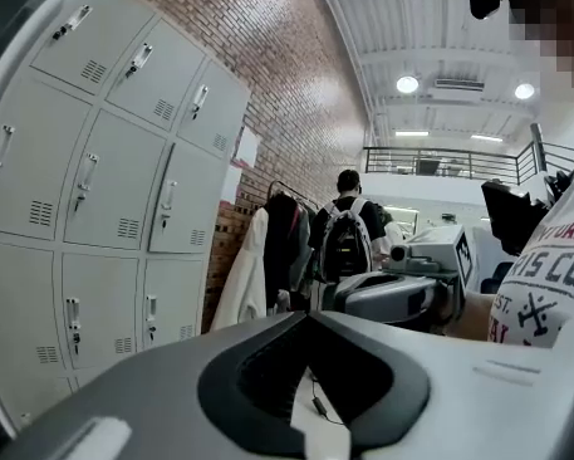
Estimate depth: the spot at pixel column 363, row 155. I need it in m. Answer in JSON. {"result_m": 4.771}
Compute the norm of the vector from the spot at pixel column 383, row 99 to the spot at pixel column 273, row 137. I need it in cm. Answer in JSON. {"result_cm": 513.3}
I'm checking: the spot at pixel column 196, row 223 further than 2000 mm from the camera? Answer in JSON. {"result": false}
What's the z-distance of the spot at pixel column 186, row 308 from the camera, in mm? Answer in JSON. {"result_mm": 786}
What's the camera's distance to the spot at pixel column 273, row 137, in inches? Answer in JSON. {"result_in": 69.2}
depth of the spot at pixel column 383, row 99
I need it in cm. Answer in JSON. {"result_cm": 459.5}
